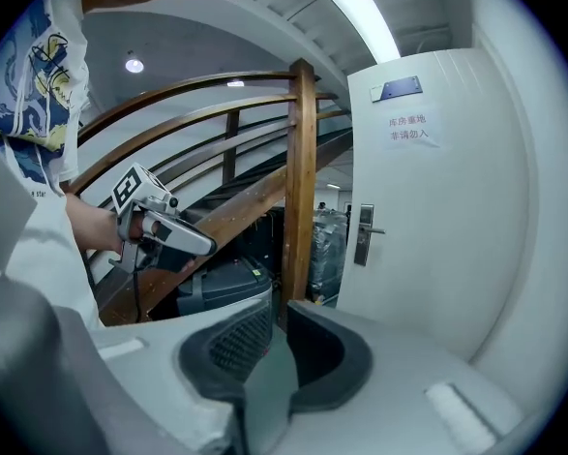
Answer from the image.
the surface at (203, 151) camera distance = 53.0 cm
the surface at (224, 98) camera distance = 158.6 cm
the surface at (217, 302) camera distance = 62.3 cm
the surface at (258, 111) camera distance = 204.0 cm
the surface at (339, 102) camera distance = 129.9 cm
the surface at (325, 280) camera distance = 148.9 cm
